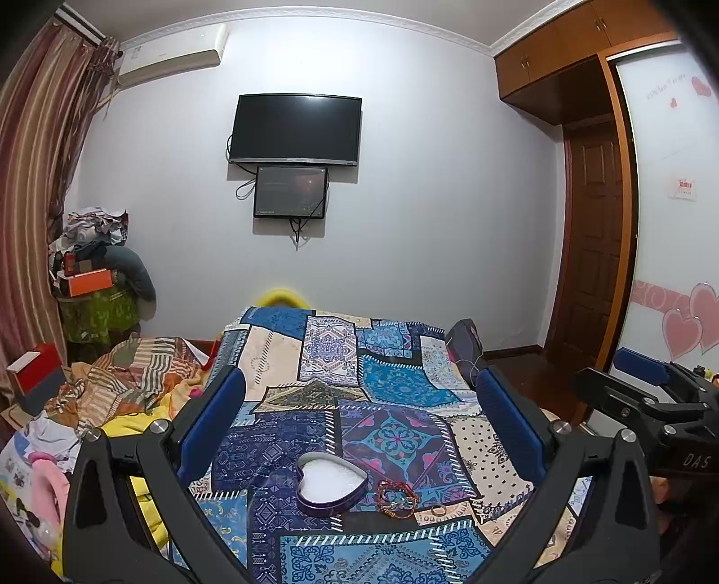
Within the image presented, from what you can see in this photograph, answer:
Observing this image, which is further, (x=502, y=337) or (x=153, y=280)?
(x=502, y=337)

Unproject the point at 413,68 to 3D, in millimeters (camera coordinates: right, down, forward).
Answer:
(353, -1494, 1395)

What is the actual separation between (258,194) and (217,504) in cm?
142.1

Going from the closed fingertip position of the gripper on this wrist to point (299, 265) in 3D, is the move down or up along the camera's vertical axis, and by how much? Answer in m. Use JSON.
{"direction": "up", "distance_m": 0.176}

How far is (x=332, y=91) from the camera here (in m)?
1.37

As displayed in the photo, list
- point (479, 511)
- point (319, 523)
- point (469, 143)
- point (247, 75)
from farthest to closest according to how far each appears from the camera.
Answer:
point (469, 143) > point (247, 75) > point (479, 511) > point (319, 523)

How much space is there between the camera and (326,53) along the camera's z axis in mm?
1284

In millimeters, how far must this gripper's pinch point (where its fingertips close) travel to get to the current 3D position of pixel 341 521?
282

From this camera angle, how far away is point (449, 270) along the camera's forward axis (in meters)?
1.75

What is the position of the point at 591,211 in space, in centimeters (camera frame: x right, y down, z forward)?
(173.6, -58.5, 147.8)

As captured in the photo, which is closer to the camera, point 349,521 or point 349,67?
point 349,521

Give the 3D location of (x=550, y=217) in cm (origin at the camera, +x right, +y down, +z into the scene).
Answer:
(156.8, -59.7, 183.2)

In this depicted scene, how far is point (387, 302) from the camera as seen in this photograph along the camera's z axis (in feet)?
5.67

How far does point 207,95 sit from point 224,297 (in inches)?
51.71

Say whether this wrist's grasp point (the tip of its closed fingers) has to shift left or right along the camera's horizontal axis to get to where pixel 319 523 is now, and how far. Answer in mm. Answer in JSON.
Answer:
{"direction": "left", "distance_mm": 51}

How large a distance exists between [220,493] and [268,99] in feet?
5.67

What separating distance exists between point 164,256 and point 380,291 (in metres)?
1.40

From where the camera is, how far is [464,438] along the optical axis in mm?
421

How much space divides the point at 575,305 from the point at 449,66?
203.4 centimetres

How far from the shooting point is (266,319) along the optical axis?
0.86 m

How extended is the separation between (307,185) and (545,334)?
86.99 inches

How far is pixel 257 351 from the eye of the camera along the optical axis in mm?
726

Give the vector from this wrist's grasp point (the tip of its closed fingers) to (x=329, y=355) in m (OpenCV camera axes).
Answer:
(-0.093, 0.163, 0.678)

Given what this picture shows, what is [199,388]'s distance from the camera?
2.049 ft

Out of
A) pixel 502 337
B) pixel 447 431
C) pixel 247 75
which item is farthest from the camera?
pixel 502 337

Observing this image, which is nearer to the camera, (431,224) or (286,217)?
(286,217)

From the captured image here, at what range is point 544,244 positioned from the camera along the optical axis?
73.69 inches
